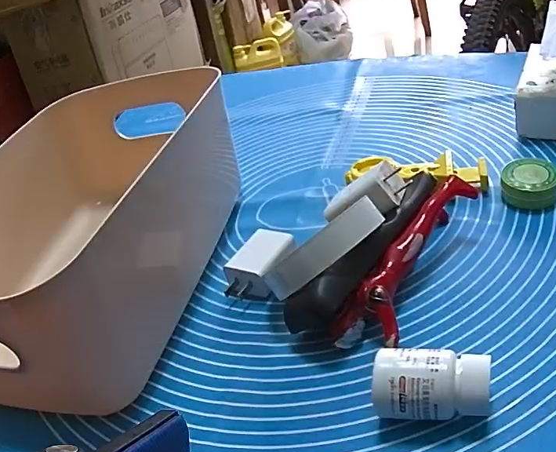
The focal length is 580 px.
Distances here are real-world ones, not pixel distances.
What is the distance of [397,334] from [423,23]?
80.05 inches

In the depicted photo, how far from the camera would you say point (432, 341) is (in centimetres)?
34.4

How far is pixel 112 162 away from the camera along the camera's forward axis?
0.577 meters

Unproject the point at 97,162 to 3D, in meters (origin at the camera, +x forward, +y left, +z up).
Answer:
(0.579, 0.185, 0.067)

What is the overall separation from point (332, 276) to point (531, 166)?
20.4cm

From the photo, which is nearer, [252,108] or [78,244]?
[78,244]

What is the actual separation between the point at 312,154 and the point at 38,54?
0.880m

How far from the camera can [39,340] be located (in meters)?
0.304

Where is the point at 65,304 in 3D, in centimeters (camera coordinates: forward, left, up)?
(29.9, 11.5, -3.9)

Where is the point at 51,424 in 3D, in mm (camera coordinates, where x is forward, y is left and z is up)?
(367, 161, -130)

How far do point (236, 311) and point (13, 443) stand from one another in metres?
0.188

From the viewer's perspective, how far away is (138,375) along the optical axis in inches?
14.15

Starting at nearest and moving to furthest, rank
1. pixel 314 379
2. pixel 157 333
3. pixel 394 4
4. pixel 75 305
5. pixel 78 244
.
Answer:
pixel 75 305 < pixel 314 379 < pixel 157 333 < pixel 78 244 < pixel 394 4

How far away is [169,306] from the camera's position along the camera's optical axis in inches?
15.46

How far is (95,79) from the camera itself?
3.852 ft

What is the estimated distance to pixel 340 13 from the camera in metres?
1.986

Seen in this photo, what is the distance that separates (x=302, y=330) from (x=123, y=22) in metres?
1.037

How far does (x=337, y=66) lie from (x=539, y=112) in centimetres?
33.3

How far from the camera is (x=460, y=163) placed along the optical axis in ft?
1.642

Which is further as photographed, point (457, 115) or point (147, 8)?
point (147, 8)

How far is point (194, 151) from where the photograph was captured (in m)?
0.432

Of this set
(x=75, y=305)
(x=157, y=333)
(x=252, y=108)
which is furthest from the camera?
(x=252, y=108)

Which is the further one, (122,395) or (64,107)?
(64,107)
